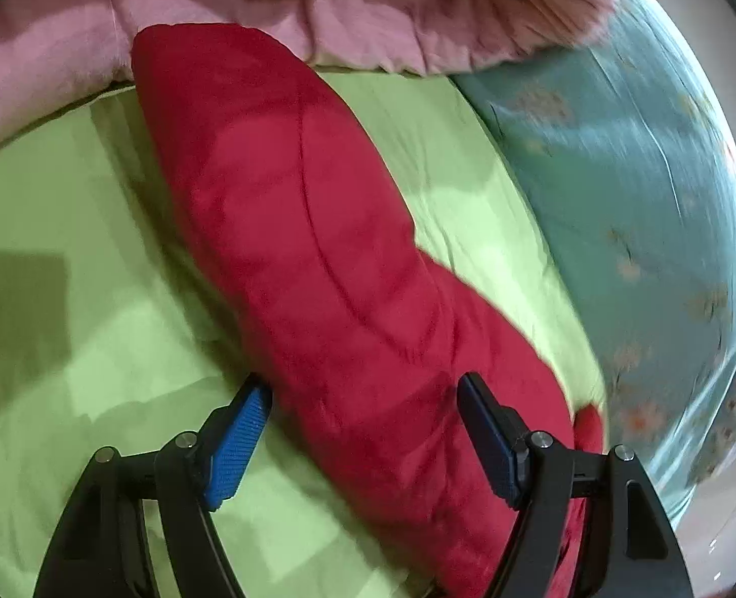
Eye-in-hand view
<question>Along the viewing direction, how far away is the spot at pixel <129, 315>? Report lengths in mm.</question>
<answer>97 mm</answer>
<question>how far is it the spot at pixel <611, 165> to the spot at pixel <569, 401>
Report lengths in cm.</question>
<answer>30.1 cm</answer>
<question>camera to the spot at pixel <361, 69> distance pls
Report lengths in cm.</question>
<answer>22.0 cm</answer>
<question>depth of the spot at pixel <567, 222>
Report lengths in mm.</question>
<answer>292 mm</answer>
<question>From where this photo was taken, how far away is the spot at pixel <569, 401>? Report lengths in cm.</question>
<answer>34.7 cm</answer>
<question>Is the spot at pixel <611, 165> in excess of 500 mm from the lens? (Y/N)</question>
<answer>N</answer>
